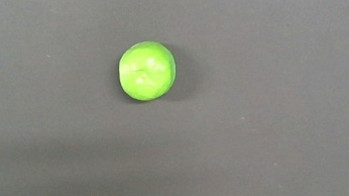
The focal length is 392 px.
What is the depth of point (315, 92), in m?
0.565
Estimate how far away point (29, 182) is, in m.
0.594
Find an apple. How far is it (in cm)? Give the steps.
Position in the image: (147, 69)
Opposite edges: (147, 42), (147, 100)
Size in pixels = 100 − 42 = 58 px
True size ≈ 7.5 cm
Distance from the camera = focal length × true size ÷ size in pixels = 392 × 7.5 ÷ 58 = 50.7 cm
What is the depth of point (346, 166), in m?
0.591
